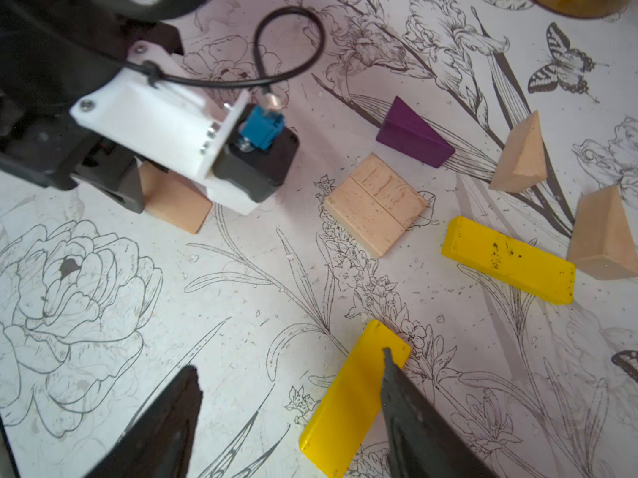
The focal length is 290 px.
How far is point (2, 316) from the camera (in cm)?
20.9
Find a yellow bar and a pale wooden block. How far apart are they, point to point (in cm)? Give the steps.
Yellow bar: pixel (502, 257), depth ≈ 21.5 cm
Pale wooden block: pixel (601, 248), depth ≈ 20.6 cm
Offset across the image ≈ 6.5 cm
Depth offset = 21.5 - 20.6 = 0.9 cm
Total distance = sqrt(offset across the image^2 + depth offset^2) = sqrt(6.5^2 + 0.9^2) = 6.6 cm
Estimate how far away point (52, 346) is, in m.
0.20
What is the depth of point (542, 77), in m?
0.28
